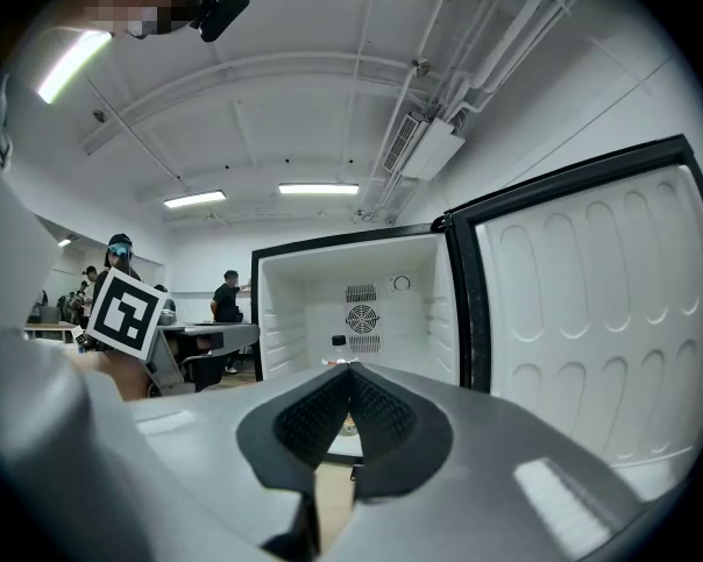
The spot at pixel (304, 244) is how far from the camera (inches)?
13.3 inches
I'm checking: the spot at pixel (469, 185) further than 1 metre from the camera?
yes
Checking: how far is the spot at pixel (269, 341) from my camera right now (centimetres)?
35.5 centimetres
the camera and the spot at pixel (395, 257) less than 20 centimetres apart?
no
